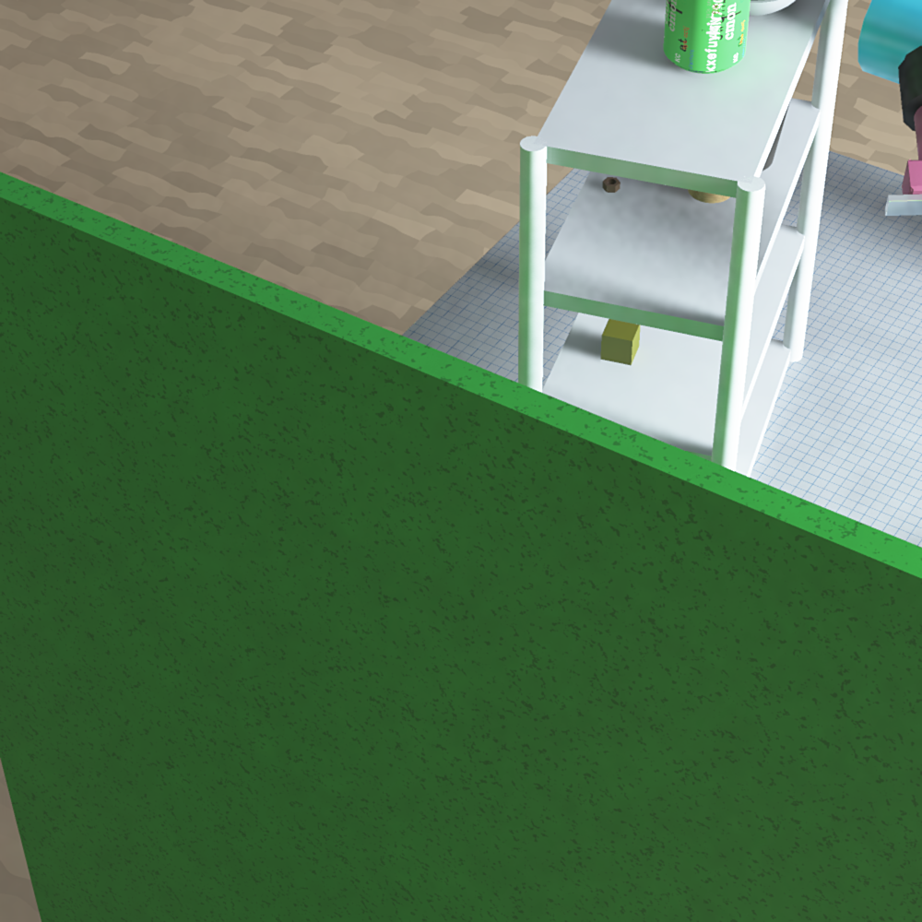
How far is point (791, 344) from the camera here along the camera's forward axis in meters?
2.032

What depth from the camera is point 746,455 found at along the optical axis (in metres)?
1.928

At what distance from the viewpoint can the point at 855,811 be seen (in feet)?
3.875

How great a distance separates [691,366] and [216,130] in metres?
2.031

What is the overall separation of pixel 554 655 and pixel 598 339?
0.630 meters

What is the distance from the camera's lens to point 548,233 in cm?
220.1

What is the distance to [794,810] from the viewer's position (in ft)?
3.973

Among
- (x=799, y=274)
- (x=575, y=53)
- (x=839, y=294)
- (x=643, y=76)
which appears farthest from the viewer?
(x=575, y=53)

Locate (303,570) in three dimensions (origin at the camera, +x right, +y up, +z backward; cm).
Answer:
(-10.0, -6.9, -134.5)

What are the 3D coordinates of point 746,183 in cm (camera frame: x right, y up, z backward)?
(20.7, 20.2, -153.9)

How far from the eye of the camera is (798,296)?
199.2 cm

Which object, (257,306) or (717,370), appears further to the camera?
(717,370)

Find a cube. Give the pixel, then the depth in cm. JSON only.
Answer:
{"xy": [620, 341], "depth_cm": 179.8}

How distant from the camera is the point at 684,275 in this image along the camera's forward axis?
5.517 ft

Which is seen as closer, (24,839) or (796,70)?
(796,70)

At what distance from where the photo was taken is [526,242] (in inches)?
64.16

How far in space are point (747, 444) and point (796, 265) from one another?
16.9 centimetres

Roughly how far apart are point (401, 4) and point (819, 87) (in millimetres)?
2248
